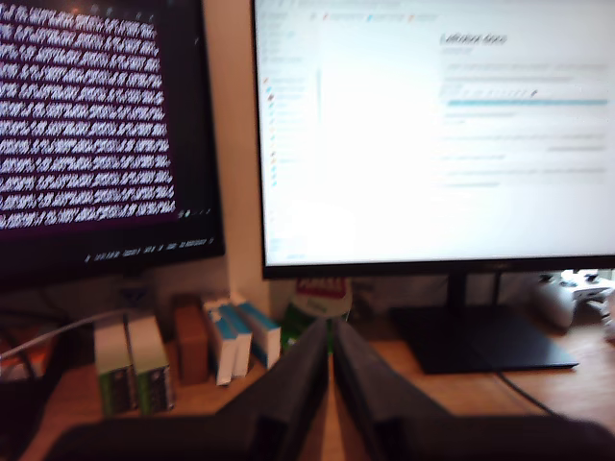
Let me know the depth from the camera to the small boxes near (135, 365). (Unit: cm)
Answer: About 41.1 centimeters.
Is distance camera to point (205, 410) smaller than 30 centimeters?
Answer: No
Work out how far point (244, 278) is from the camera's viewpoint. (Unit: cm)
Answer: Maybe 61.5 centimeters.
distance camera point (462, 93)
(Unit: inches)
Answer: About 19.2 inches.
